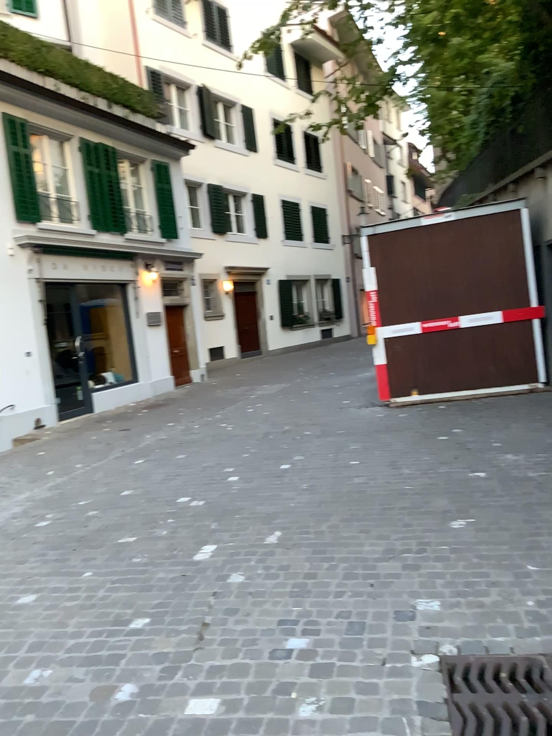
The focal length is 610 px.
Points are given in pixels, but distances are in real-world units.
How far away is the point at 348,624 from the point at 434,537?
1031 millimetres

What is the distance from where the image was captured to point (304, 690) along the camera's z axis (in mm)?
2273

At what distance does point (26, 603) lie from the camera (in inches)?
130

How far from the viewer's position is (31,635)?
2.94m

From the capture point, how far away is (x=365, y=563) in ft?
10.8

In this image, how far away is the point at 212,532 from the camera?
13.5 ft

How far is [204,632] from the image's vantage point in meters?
2.77

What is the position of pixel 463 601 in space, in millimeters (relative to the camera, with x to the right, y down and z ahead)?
(854, 1093, 2779)

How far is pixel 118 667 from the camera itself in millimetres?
2590

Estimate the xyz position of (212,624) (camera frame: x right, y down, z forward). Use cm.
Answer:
(-29, 122, 283)

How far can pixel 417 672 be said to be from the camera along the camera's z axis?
7.54 ft

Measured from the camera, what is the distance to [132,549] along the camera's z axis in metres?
3.97

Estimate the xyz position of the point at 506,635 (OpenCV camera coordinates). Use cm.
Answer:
(94, 112, 250)

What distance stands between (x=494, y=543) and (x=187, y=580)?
169 centimetres
